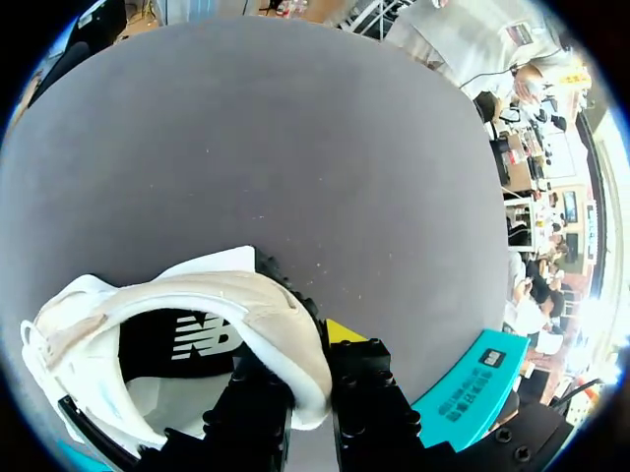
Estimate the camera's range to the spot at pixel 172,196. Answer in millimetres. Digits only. 134
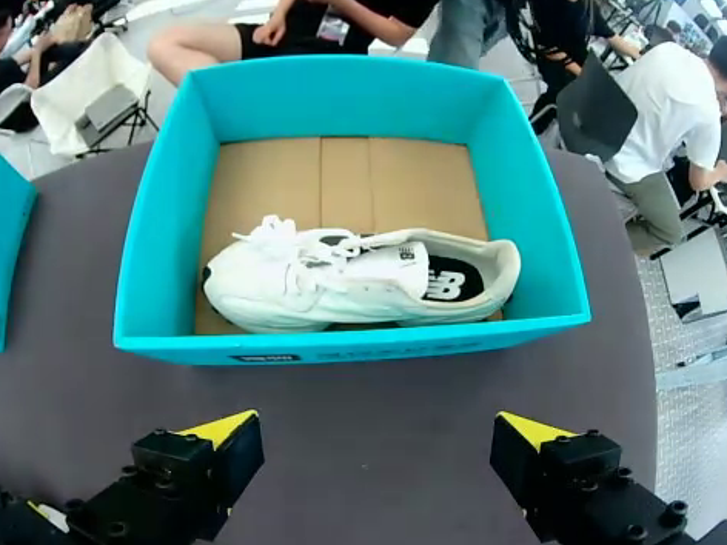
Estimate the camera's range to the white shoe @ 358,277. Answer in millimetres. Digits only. 246
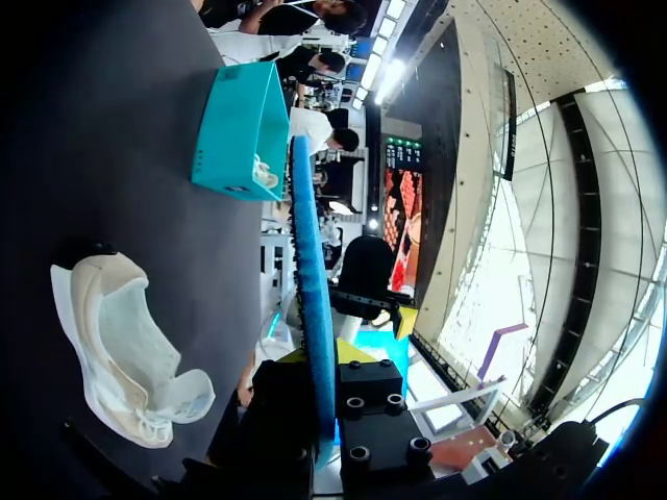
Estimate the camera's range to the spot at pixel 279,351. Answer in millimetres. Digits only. 1180
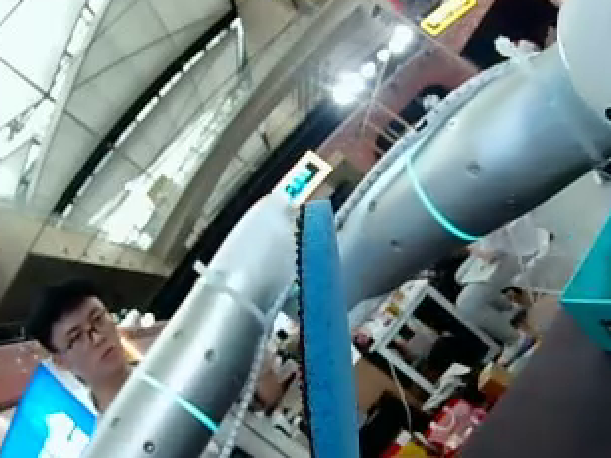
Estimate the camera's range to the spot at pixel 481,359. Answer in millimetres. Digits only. 2490
